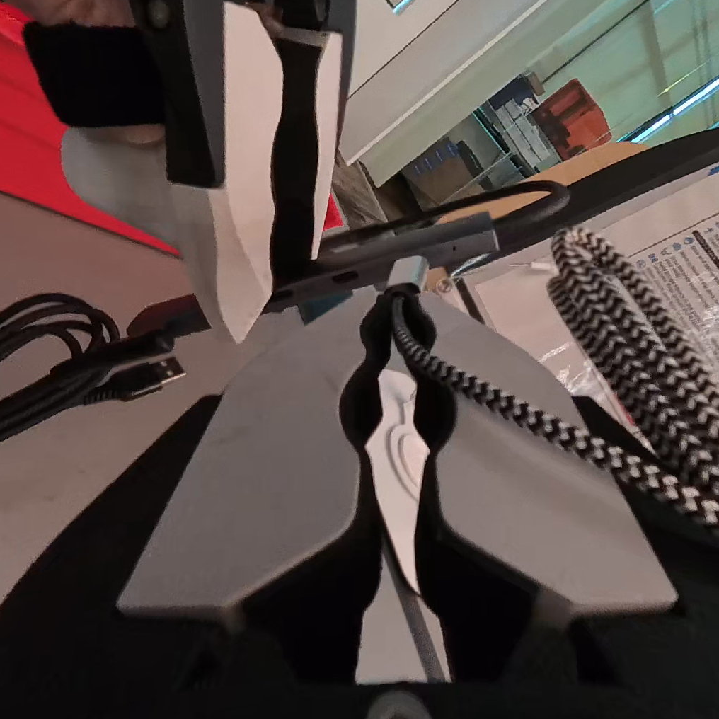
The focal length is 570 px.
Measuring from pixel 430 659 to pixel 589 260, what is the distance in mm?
410

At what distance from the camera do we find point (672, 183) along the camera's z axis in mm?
442

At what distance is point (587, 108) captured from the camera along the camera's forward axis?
3.74m

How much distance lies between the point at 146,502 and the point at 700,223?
47.4 centimetres

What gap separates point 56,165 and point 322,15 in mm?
237

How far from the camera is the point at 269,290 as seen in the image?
0.566ft

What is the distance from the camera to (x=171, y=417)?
360 mm

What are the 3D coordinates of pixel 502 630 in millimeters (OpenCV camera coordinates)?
(18, 33, 70)

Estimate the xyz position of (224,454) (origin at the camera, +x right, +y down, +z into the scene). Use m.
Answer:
(-0.019, 0.014, 0.087)

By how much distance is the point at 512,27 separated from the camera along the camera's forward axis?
2.98 metres

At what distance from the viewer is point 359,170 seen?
3.66 metres

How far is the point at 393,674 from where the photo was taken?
0.39 m

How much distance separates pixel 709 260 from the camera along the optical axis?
0.41 metres

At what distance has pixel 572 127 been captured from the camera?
3.83 metres

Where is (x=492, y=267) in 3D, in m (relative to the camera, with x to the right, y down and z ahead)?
(0.114, -0.078, 0.467)
